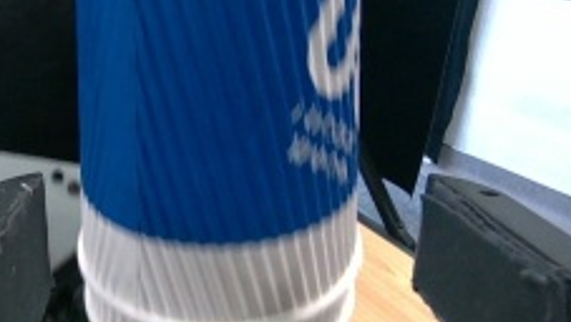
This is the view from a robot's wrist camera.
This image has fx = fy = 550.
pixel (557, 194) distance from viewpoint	183.2 centimeters
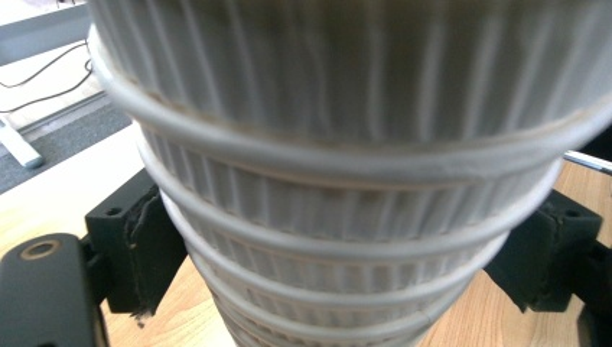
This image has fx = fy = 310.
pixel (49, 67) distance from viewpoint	179.3 centimeters
